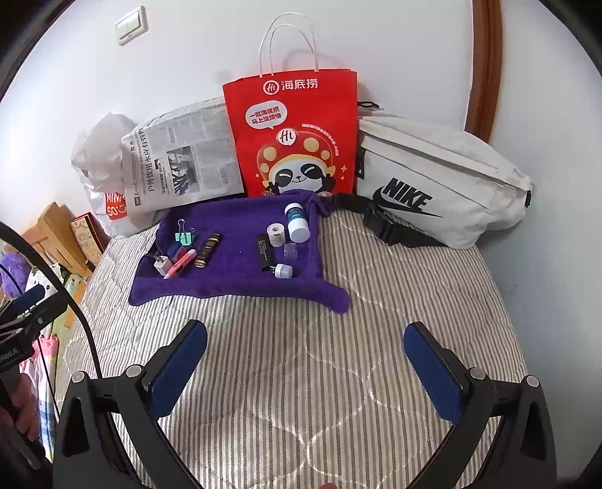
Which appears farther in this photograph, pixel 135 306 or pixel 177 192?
pixel 177 192

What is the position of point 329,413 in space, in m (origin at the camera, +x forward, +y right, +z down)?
(0.228, 0.028, 0.187)

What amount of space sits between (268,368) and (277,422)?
2.95 inches

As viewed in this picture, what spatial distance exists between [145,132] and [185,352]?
48.7 cm

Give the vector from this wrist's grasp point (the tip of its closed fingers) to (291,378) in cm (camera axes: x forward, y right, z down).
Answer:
(13.3, -1.9, 11.7)

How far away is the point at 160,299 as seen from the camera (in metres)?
0.35

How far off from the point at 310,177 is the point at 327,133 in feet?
0.32

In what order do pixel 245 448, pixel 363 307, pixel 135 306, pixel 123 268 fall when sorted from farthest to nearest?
1. pixel 123 268
2. pixel 135 306
3. pixel 363 307
4. pixel 245 448

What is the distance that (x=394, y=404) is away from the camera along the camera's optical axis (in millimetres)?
226

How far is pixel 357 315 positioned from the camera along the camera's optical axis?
31.4 centimetres

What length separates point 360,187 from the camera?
456 mm

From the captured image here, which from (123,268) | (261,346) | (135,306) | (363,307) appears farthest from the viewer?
(123,268)

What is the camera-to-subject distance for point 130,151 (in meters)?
0.36

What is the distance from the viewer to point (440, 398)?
0.07 meters

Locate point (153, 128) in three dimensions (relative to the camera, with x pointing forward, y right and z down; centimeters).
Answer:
(34.6, -31.0, -26.0)

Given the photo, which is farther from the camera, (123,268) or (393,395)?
(123,268)

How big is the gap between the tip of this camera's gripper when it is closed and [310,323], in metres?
0.19

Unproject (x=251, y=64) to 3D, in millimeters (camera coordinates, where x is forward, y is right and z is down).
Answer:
(343, -110, -389)

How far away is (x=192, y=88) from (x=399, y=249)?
0.55 meters

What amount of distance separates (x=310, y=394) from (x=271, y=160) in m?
0.39

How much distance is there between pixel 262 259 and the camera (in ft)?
1.24

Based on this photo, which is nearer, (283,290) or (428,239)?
(283,290)

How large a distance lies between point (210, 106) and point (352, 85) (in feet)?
0.83

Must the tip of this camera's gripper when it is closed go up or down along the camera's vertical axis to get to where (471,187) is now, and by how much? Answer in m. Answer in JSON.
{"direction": "up", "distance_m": 0.143}

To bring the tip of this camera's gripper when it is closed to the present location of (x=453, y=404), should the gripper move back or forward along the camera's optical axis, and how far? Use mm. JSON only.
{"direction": "back", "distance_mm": 74}

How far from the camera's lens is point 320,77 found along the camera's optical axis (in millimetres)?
297

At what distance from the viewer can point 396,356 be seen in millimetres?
269
